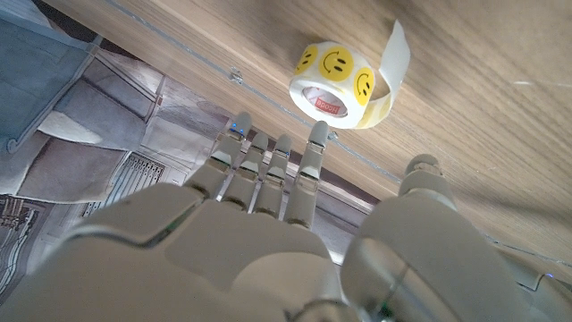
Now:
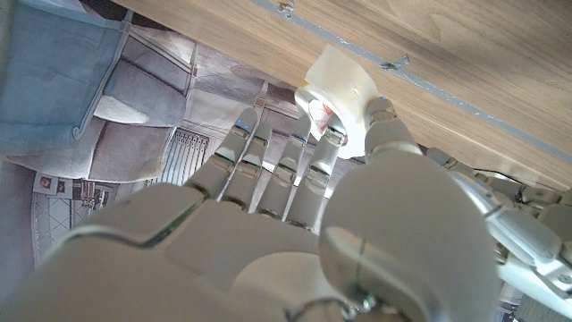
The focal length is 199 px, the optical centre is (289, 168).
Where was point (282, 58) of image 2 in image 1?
[242, 107]
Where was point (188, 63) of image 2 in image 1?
[153, 93]
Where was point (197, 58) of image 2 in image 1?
[164, 89]
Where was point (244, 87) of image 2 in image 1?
[208, 122]
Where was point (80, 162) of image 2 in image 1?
[10, 177]
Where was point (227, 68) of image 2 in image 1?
[193, 102]
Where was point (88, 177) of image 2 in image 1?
[16, 194]
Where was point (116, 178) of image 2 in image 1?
[52, 197]
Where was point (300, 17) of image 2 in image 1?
[249, 86]
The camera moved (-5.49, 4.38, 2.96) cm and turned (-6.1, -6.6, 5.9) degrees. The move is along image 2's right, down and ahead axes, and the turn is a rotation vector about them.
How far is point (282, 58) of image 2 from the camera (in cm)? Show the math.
Same point in image 1: (242, 107)
Lens distortion: small, but non-square pixels can throw off triangulation
Estimated depth ≈ 40.3 cm
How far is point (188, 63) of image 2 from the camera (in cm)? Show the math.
Same point in image 1: (153, 93)
Lens distortion: small, but non-square pixels can throw off triangulation
Estimated depth ≈ 51.0 cm
